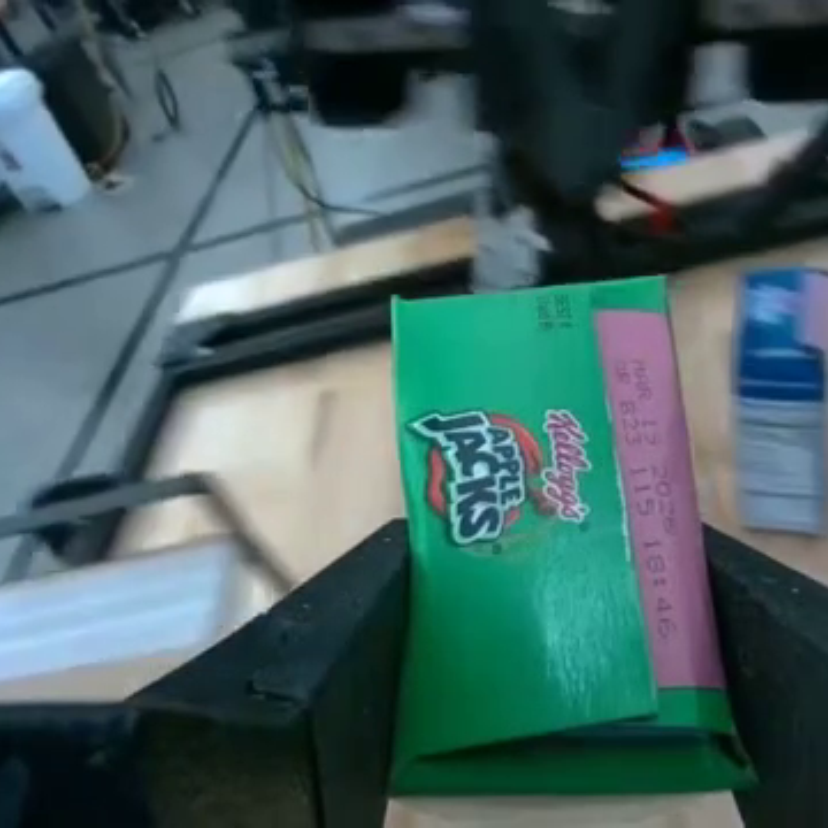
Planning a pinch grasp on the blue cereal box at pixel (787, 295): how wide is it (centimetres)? About 3.9cm across.
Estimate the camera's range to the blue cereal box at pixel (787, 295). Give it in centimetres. The depth is 34.6cm.
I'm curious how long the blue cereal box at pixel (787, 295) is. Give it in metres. My estimate is 0.136m.
